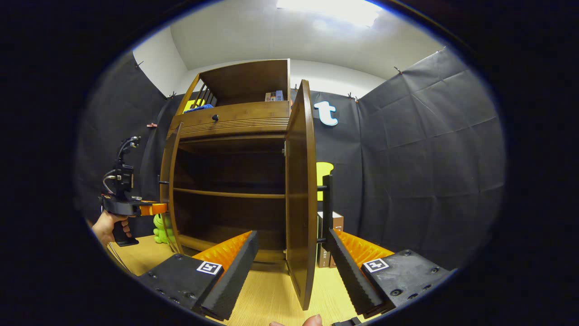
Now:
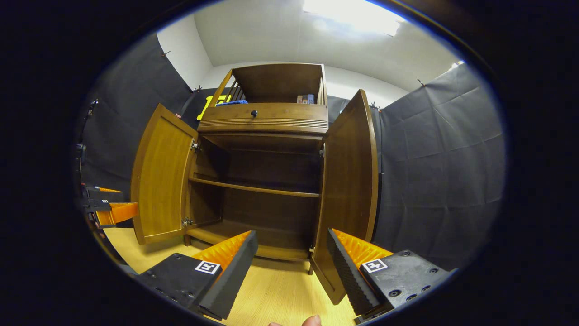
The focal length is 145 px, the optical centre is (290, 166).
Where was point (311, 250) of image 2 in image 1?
[284, 251]
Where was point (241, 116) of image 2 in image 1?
[204, 121]
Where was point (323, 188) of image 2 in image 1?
[286, 188]
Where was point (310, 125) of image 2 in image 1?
[272, 123]
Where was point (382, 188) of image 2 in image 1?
[364, 179]
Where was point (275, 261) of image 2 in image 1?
[257, 262]
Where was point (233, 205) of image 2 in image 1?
[213, 209]
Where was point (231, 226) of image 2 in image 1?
[212, 231]
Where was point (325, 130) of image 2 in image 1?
[285, 127]
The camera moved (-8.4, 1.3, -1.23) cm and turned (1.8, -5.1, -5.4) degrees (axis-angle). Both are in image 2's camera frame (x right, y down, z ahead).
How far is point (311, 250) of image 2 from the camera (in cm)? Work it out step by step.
In image 1: (284, 251)
Lens distortion: too large to triangulate
Depth by eye ≈ 42.2 cm
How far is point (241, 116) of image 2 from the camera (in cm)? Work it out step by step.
In image 1: (204, 121)
Lens distortion: too large to triangulate
Depth by eye ≈ 54.6 cm
